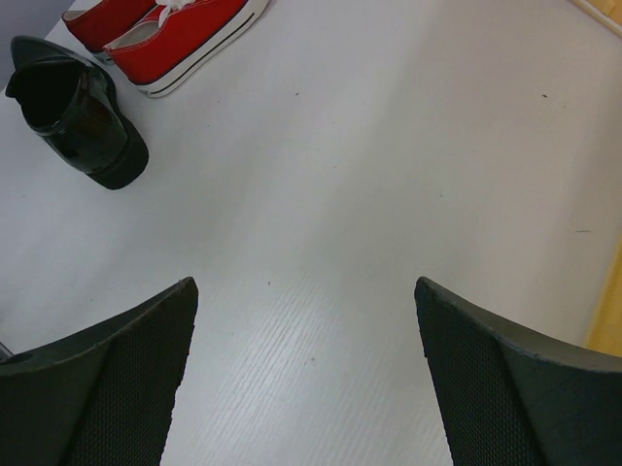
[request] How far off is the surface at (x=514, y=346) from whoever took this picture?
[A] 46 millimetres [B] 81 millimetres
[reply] [B]
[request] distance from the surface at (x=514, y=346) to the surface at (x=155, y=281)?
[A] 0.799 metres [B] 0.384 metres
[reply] [B]
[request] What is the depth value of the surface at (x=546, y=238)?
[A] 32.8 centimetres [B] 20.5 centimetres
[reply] [A]
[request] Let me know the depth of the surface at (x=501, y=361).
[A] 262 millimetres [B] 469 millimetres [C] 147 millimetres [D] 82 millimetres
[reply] [D]
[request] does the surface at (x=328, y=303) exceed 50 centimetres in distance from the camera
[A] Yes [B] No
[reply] [B]
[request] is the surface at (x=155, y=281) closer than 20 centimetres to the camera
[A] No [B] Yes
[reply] [A]
